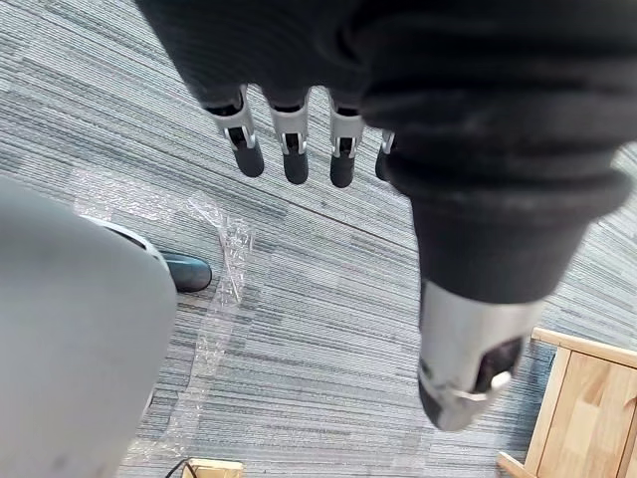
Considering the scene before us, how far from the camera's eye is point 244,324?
610 millimetres

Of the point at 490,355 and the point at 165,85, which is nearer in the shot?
the point at 490,355

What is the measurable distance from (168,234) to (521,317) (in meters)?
0.601

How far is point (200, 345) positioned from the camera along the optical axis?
1.910ft

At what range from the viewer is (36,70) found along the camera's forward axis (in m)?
0.483

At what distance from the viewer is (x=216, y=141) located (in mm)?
585

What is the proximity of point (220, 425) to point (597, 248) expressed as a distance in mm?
1279

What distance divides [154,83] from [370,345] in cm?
69.2

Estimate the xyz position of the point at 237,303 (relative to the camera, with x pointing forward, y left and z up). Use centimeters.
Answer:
(60.5, 17.8, -11.1)

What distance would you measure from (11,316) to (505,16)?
19.3 centimetres

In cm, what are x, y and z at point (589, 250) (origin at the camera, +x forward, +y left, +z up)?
(101.0, -89.9, -0.7)

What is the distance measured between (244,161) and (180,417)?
0.595m

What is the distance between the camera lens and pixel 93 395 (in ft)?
0.573

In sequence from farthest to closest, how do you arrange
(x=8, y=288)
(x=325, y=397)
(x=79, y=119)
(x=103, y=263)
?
(x=325, y=397) → (x=79, y=119) → (x=103, y=263) → (x=8, y=288)

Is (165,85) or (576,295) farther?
(576,295)

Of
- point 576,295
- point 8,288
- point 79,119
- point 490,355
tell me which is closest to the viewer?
point 490,355

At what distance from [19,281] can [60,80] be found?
560 millimetres

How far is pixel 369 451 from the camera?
705mm

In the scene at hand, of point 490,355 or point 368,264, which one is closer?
point 490,355

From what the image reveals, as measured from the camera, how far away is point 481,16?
0.120 ft

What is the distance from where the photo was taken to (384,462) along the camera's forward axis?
2.359ft

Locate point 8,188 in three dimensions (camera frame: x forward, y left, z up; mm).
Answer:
(147, 157, 30)

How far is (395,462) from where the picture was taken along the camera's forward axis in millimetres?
731
